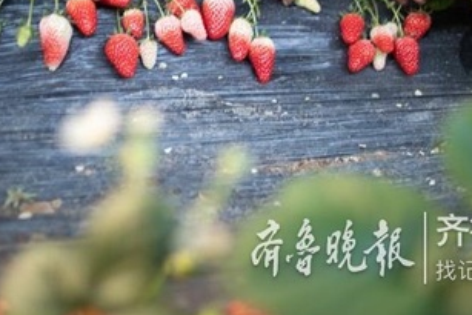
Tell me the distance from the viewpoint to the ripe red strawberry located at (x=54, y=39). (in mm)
Around 1076mm.
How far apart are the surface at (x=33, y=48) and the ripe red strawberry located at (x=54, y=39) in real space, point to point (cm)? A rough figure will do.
Approximately 3cm.
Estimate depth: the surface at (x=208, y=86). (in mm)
Roughly 1093mm.
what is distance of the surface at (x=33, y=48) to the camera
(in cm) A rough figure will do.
It's roughly 109cm from the lens.
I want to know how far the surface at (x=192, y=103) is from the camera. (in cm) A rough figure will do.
It's about 107cm away.
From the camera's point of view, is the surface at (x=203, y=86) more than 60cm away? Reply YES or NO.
YES
